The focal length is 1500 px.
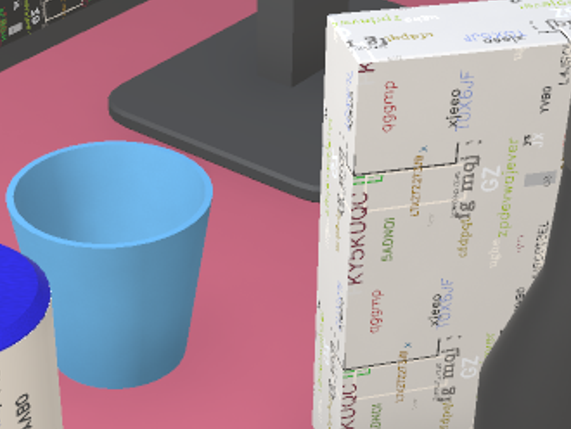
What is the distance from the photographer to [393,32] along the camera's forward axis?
1.690 ft

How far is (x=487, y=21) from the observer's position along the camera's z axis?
0.52 m

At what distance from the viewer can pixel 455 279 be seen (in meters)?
0.56

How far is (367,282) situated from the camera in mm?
545

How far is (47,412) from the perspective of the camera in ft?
1.73

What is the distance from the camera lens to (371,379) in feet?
1.87

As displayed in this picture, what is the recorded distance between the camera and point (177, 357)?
0.65 m

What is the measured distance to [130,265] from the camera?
0.60 meters

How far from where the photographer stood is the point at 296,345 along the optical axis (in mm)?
673
